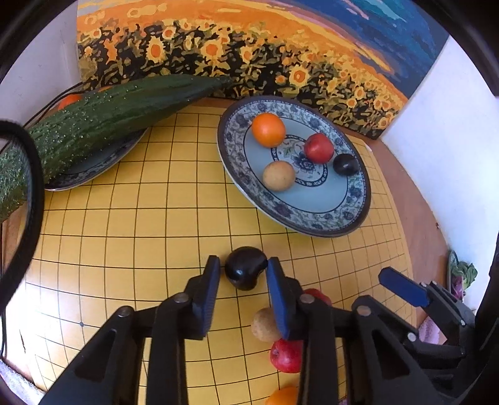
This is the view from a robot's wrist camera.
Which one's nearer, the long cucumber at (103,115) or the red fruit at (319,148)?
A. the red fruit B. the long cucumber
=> B
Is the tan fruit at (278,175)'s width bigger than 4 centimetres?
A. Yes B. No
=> B
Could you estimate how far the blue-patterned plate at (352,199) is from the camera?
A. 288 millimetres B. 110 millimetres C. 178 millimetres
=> C
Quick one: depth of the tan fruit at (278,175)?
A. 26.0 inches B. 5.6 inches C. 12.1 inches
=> B
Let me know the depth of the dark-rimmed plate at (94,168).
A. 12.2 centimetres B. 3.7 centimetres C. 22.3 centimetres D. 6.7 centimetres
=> A
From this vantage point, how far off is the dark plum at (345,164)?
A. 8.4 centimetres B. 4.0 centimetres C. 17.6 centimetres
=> C
